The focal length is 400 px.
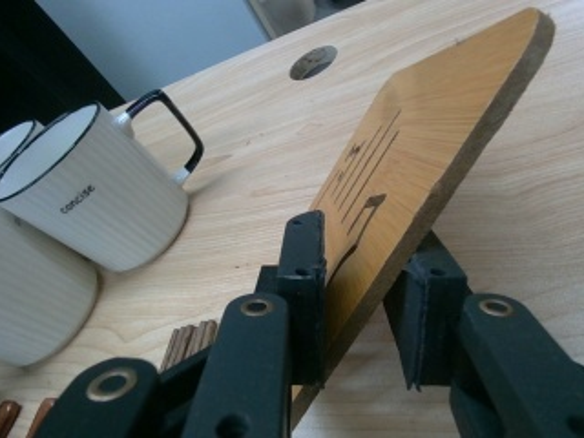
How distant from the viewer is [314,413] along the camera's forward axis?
6.78 inches

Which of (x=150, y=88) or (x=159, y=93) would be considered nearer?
(x=159, y=93)

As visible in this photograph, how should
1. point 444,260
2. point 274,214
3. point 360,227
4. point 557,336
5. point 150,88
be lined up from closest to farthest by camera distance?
1. point 444,260
2. point 360,227
3. point 557,336
4. point 274,214
5. point 150,88

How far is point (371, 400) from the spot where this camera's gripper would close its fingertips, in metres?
0.09

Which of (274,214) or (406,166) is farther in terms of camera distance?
(274,214)

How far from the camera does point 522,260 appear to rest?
16.5 cm

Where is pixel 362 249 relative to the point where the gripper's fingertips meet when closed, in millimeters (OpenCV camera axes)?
(0, 1, -19)

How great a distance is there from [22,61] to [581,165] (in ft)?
5.51

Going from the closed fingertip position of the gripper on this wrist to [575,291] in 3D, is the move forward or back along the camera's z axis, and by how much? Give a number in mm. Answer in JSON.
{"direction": "forward", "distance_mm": 36}

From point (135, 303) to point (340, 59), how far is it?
259 mm

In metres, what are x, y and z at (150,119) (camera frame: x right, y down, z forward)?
(-0.165, -0.117, 0.478)

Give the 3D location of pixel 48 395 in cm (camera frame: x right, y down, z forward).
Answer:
(-15.8, 11.5, 26.9)

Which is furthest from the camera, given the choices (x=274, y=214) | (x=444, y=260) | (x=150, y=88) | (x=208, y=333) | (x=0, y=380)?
(x=150, y=88)

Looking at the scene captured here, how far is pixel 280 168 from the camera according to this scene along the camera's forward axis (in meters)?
0.29

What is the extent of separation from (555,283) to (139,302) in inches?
9.77

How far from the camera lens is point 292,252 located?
0.09m

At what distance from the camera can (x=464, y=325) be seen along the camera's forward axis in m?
0.07

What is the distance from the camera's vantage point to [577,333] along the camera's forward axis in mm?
139

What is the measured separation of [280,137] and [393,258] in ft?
0.83

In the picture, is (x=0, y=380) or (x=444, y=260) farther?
(x=0, y=380)

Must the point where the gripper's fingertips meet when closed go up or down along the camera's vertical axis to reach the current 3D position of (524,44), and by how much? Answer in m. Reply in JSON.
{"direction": "up", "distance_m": 0.037}

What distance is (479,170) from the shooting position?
0.670 ft

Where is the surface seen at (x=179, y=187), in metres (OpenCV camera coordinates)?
(-0.086, -0.025, 0.314)

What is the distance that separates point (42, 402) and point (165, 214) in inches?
5.46

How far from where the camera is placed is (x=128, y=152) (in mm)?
270

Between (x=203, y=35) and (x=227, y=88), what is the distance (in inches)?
51.26

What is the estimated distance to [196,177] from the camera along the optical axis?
34.5 centimetres
